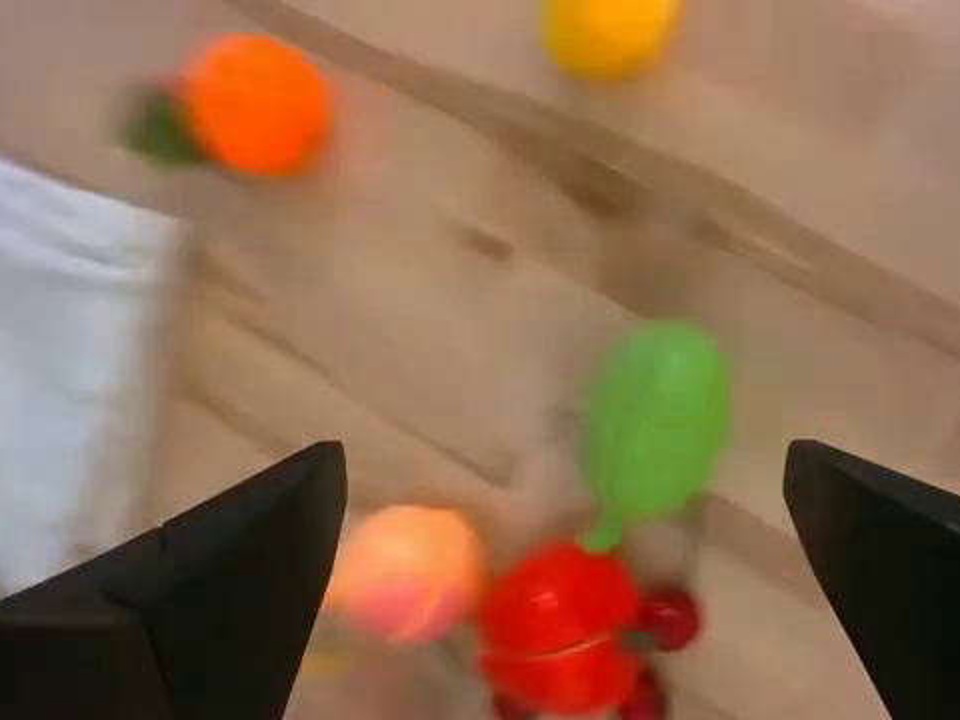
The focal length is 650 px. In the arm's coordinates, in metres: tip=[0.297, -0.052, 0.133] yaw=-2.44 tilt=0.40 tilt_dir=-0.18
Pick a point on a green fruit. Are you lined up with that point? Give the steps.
Green fruit: pixel (657, 411)
Where the gripper would land: (639, 398)
Gap right in the picture ≈ 0.005 m
Gap up in the picture ≈ -0.005 m
Picture right, in the arm's axes = (cos(yaw), sin(yaw)) = (cos(-2.44), sin(-2.44)) = (-0.764, -0.645)
Picture up, in the arm's axes = (-sin(yaw), cos(yaw)) = (0.645, -0.764)
Move = gap right × picture right + gap up × picture up = 0.005 × (-0.764, -0.645) + (-0.005) × (0.645, -0.764) = (-0.007, 0.001) m
Target = tip + move = (0.297, -0.052) + (-0.007, 0.001) = (0.290, -0.051) m
Distance to move = √((-0.007)² + 0.001²) = 0.007 m
Lined up (within 0.02 m)? 0.007 < 0.02, so yes
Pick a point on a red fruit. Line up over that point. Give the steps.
Red fruit: pixel (671, 609)
Where the gripper would land: (639, 398)
Gap right in the picture ≈ 0.010 m
Gap up in the picture ≈ -0.079 m
Picture right, in the arm's axes = (cos(yaw), sin(yaw)) = (cos(-2.44), sin(-2.44)) = (-0.764, -0.645)
Picture up, in the arm's axes = (-sin(yaw), cos(yaw)) = (0.645, -0.764)
Move = gap right × picture right + gap up × picture up = 0.010 × (-0.764, -0.645) + (-0.079) × (0.645, -0.764) = (-0.059, 0.054) m
Target = tip + move = (0.297, -0.052) + (-0.059, 0.054) = (0.238, 0.002) m
Distance to move = √((-0.059)² + 0.054²) = 0.080 m
Lined up already (within 0.02 m)? 0.080 ≥ 0.02, so no
